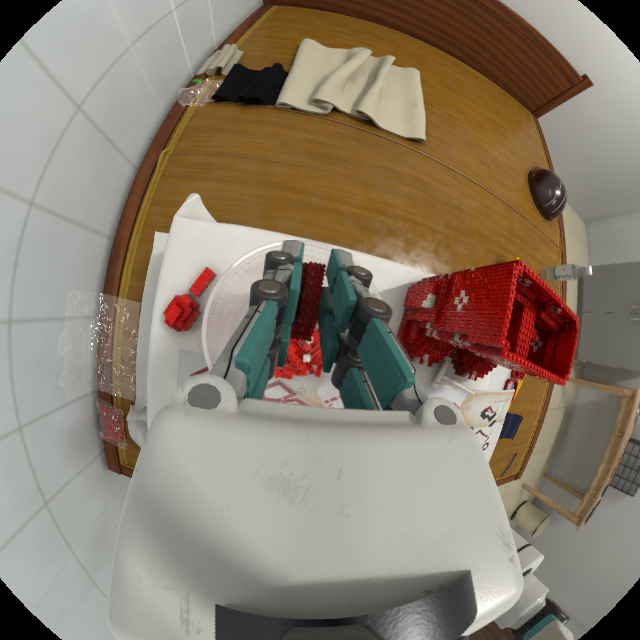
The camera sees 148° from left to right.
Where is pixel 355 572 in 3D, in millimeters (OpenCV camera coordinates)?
(6, 41, 25)

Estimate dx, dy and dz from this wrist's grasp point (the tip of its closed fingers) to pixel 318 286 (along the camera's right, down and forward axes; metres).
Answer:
(0.004, -0.005, 0.014)

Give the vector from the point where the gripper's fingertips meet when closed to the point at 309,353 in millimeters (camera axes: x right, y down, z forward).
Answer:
(-4, 47, 71)

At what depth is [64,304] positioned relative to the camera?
316mm

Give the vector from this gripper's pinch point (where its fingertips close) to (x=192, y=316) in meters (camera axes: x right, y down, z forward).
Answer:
(-0.120, 0.013, 0.074)

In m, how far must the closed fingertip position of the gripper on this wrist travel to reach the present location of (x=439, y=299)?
0.129

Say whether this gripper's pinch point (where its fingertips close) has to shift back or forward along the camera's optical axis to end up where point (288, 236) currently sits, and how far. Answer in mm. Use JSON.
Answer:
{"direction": "forward", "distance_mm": 101}

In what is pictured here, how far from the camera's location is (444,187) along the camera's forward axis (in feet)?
1.905

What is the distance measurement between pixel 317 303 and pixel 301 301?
0.012 metres

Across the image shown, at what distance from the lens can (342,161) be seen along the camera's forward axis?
531 mm

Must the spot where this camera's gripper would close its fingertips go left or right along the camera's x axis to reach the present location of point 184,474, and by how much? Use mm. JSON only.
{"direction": "left", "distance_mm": 18}

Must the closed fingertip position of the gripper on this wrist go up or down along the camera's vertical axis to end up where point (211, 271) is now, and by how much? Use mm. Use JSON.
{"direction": "up", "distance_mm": 31}

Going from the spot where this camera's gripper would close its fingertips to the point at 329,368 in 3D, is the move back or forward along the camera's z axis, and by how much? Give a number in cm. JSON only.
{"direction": "back", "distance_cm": 2.1}

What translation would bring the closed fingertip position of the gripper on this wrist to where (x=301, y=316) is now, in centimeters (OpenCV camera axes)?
(-0.7, 1.4, 1.4)

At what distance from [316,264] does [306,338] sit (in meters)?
0.051

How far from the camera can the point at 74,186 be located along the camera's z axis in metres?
0.258

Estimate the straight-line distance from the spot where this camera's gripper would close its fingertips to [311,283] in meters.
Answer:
0.015

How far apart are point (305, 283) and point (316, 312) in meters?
0.029

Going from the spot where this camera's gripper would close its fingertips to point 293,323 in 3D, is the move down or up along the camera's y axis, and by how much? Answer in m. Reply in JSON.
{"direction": "down", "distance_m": 0.019}

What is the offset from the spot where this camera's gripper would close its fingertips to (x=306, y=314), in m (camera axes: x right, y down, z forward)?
(-0.003, 0.013, 0.014)
